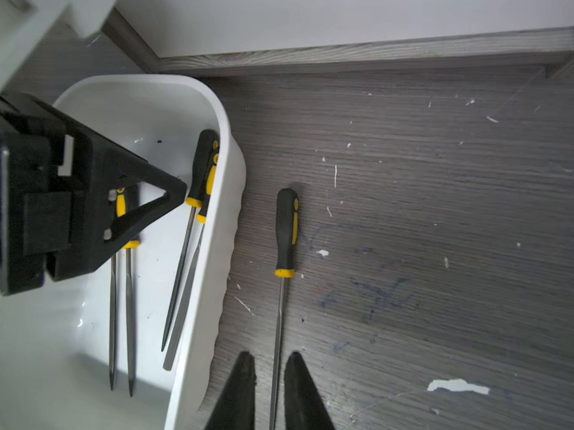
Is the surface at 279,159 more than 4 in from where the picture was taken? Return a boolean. true
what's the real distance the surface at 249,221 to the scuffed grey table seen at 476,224 6.1 in
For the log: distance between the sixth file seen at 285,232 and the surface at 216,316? 2.8 in
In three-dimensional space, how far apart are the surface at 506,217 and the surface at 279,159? 6.1 in
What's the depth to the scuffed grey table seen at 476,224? 6.8 in
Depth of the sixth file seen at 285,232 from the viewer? 7.2 in
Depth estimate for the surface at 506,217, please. 6.6 in
